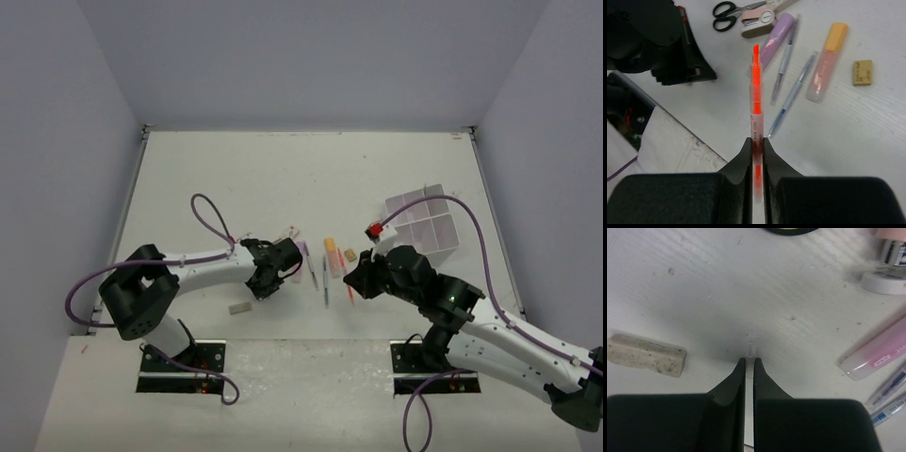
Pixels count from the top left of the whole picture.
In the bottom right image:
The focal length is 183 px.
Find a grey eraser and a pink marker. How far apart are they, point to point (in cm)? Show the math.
Grey eraser: pixel (647, 354), depth ≈ 13.2 cm
Pink marker: pixel (878, 354), depth ≈ 13.4 cm
Offset in the image plane ≈ 17.1 cm
Depth offset = 13.4 - 13.2 = 0.2 cm
Total distance = √(offset in the image plane² + depth offset²) = √(17.1² + 0.2²) = 17.1 cm
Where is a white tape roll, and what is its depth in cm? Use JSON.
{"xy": [882, 281], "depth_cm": 9.7}
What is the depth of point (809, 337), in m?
0.14
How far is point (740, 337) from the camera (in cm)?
13.8
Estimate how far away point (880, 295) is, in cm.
12.4
